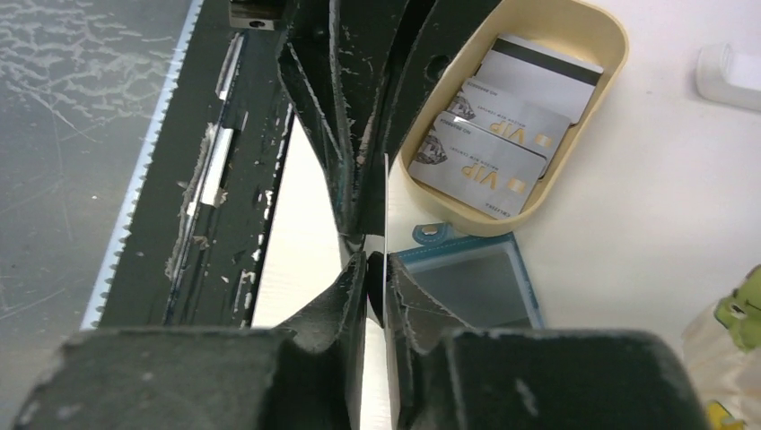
How far left/right must the TCP travel to sit in line with the tan tray at (564, 24)? 0.143m right, more or less.
How far to go forward till I'm level with the tan tray at (564, 24)? Estimated 0.218m.
Distance the end effector must still advance to draw level with the grey card at (468, 163)? About 0.127m along the axis.
